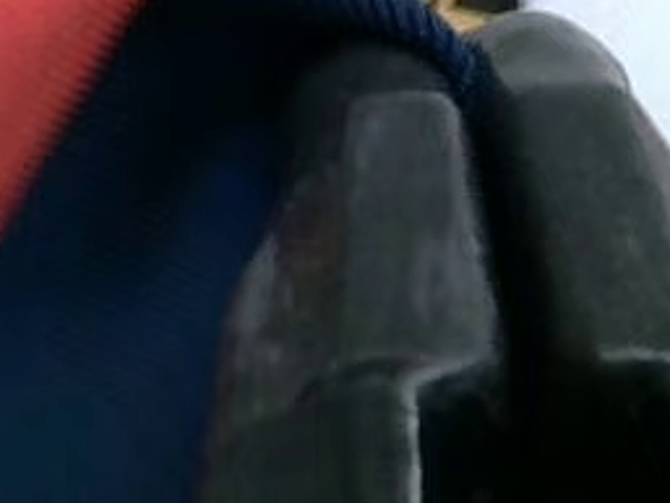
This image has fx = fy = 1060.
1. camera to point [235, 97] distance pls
It's 3.5 inches away.
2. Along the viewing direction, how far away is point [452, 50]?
Somewhere near 3.2 inches.
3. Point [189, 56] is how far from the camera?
Estimated at 3.4 inches.
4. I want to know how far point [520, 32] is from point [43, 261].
Best guess: 1.7 inches.
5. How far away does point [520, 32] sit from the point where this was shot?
I'd say 3.3 inches.
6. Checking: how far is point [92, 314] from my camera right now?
Roughly 3.5 inches.
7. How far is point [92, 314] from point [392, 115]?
Somewhere around 1.3 inches.
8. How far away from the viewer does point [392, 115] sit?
About 2.7 inches.
